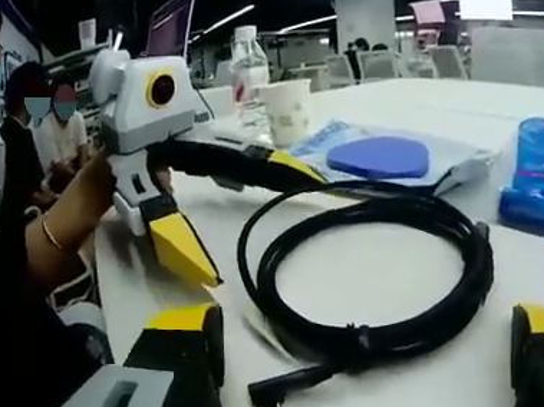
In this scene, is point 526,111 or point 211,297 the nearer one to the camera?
point 211,297

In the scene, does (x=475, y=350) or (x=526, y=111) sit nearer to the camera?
(x=475, y=350)

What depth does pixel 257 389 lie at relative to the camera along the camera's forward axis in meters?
0.10

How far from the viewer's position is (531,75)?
858mm

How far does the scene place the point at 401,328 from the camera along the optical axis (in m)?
0.10

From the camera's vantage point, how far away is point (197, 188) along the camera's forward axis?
1.077ft

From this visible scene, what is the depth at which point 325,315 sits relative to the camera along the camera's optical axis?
0.14 m

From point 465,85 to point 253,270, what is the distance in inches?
37.53

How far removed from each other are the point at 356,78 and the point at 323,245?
3308mm

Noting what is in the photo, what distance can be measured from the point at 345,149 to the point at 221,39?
5.42 metres

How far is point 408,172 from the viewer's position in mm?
227

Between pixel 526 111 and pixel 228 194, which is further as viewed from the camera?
pixel 526 111

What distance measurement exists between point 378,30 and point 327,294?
16.819 ft

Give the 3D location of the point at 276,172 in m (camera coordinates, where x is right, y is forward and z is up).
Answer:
(0.003, 0.232, 0.023)

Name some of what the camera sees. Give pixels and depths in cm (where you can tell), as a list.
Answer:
- coiled black cable (482, 270)
- paper cup (292, 119): 37.9 cm
- blue lid (378, 158): 26.5 cm
- water bottle (253, 69)

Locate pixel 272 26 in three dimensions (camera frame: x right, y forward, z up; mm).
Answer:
(-168, 4627, 3003)

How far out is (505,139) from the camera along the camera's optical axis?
0.934 ft

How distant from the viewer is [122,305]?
0.17 meters
